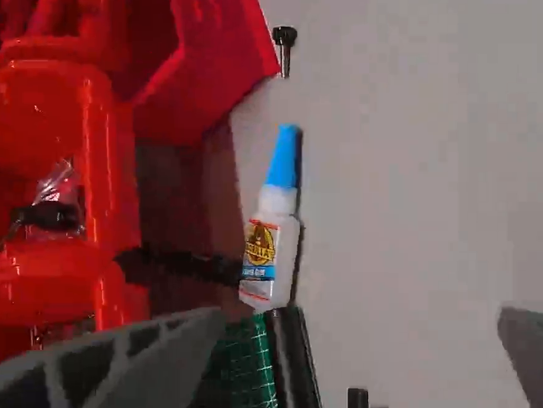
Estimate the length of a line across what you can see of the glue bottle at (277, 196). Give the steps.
Actual span ≈ 10.9 cm
Edge pixels: (264, 310), (286, 124)
Apparent span = √((286 − 264)² + (310 − 124)²) = 187 px
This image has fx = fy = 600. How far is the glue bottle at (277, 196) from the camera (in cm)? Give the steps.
Depth = focal length × actual span ÷ apparent span = 600 × 10.9 ÷ 187 = 35.0 cm
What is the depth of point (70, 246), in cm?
27.8
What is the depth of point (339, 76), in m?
0.349
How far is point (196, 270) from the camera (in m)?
0.401
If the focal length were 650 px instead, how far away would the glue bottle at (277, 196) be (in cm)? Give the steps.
Depth = focal length × actual span ÷ apparent span = 650 × 10.9 ÷ 187 = 37.9 cm
